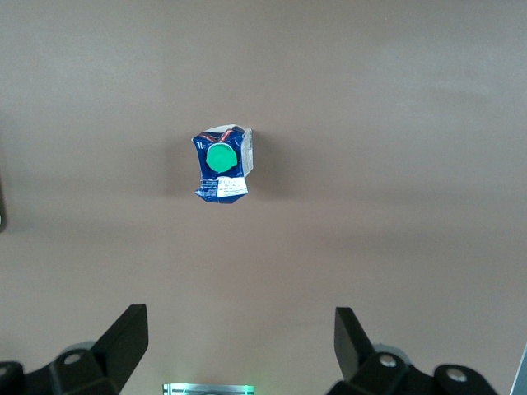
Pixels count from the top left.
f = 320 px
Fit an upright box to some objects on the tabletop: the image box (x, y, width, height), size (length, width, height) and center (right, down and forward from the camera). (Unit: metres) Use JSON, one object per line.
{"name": "blue milk carton", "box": [192, 124, 61, 79], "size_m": [0.088, 0.064, 0.196], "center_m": [-0.048, -0.060, 0.459]}

